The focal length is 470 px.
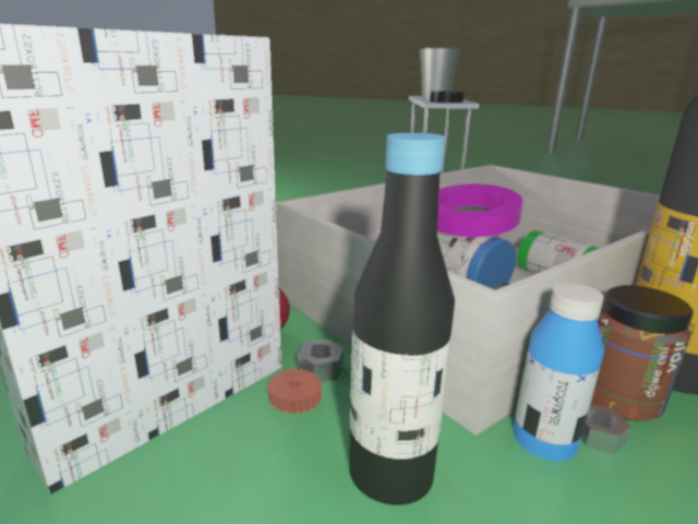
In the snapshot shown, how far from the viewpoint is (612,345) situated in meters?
0.385

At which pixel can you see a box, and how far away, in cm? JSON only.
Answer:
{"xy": [108, 222], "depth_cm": 28.6}

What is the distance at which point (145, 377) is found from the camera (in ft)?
1.101

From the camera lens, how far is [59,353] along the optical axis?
28.4cm

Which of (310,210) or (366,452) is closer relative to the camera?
(366,452)

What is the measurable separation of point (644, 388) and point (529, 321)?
0.103 metres

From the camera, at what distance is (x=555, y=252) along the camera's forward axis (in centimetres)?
61.8

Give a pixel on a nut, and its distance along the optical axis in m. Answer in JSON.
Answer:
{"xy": [601, 435], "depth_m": 0.363}

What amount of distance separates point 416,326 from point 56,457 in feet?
0.824

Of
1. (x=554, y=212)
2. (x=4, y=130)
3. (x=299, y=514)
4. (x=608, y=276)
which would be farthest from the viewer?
(x=554, y=212)

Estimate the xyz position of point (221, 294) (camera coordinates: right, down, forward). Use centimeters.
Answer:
(-10.1, 2.5, 36.9)

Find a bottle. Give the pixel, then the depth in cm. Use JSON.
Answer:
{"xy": [561, 373], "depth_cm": 33.0}

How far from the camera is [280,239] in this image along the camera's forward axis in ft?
1.820

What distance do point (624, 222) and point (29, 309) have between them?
0.661 metres

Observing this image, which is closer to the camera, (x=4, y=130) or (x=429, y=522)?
(x=4, y=130)

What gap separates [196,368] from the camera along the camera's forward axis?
0.370 meters

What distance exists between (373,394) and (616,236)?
0.507 m

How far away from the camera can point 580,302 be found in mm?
317

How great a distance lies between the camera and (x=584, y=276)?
1.334 feet

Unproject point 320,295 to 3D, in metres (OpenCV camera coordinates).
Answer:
(-0.032, 0.036, 0.513)
